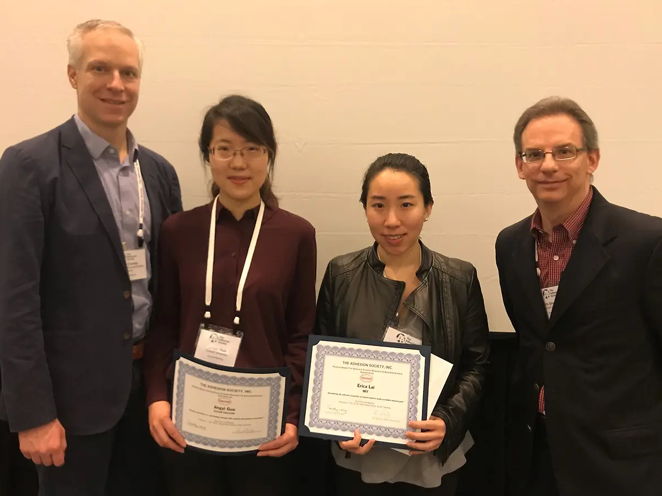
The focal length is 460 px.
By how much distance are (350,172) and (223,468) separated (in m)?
1.31

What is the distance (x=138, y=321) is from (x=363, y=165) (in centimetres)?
115

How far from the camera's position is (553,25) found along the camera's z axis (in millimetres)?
2029

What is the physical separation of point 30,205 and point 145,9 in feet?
3.77

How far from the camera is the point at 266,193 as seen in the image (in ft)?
5.62

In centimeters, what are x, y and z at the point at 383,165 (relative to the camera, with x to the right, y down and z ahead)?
(18, -28, 159)

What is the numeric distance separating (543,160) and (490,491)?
5.37ft

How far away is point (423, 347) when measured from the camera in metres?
1.45

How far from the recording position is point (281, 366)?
1.60 m

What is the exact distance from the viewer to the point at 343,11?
203 cm

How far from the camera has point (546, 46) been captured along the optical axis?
2.04 meters

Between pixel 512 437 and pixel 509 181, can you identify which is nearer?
pixel 512 437

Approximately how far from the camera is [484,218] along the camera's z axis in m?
2.15

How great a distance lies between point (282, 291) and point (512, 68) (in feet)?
4.72

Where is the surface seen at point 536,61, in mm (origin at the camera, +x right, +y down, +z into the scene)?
(917, -831, 2050)

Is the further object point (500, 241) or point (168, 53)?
point (168, 53)

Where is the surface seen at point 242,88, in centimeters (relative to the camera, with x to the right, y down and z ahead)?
(-40, -72, 209)

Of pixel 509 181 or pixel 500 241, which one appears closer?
pixel 500 241

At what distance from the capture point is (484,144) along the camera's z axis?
2101 millimetres

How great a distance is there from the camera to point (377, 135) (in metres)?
2.10

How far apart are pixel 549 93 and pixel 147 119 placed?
1.82 m

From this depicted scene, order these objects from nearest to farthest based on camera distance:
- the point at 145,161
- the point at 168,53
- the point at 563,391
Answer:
the point at 563,391 → the point at 145,161 → the point at 168,53

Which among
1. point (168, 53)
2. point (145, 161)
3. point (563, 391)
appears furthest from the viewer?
point (168, 53)
